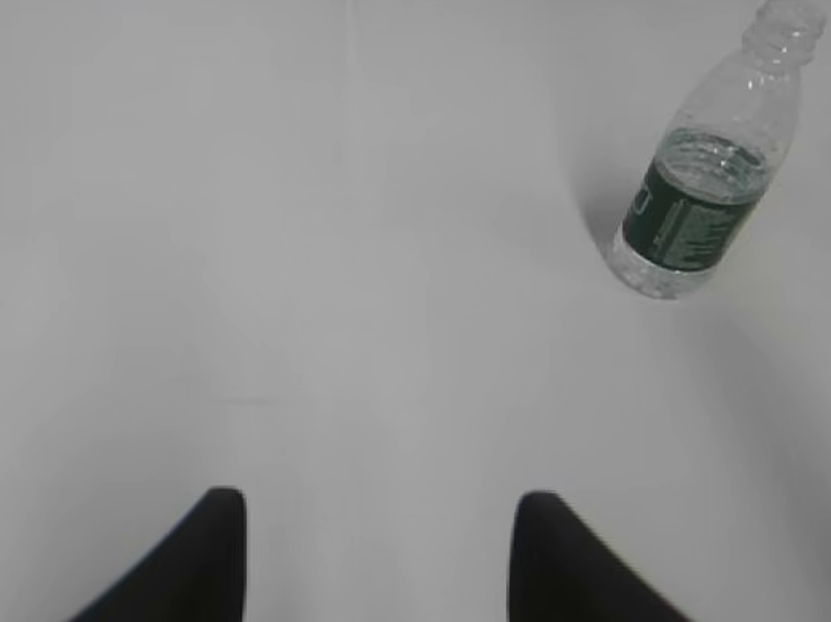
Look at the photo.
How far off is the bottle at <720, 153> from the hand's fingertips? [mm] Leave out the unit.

355

